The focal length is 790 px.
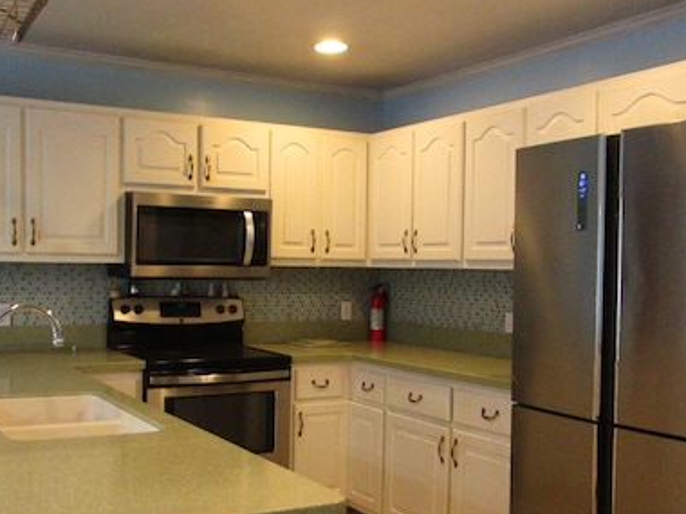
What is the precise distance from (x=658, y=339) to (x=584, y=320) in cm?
25

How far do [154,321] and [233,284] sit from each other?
0.55 metres

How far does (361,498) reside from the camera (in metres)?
3.90

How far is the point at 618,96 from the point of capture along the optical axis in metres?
2.99

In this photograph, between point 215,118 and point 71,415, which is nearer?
point 71,415

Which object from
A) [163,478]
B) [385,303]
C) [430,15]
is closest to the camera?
[163,478]

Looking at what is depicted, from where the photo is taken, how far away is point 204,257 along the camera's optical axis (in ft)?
12.4

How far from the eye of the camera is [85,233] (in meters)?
3.56

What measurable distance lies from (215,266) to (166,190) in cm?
43

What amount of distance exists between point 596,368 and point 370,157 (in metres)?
2.10

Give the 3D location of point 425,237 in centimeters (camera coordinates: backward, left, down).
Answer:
(-389, -39, -9)

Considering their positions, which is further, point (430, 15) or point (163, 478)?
point (430, 15)

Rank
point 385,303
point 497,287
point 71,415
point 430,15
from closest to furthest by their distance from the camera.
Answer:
1. point 71,415
2. point 430,15
3. point 497,287
4. point 385,303

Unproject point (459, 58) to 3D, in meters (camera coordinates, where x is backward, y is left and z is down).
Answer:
(-4.01, -0.56, -0.97)

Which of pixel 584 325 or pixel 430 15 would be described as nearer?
pixel 584 325

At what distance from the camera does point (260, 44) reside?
3.73 meters

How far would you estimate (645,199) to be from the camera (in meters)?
2.42

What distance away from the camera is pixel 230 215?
12.7 feet

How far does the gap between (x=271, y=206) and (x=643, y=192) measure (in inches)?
78.6

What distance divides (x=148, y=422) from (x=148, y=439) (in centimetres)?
24

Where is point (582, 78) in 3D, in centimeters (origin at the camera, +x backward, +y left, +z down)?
(-364, -104, -78)

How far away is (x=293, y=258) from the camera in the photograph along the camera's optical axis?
4151mm

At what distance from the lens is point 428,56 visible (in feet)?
13.1
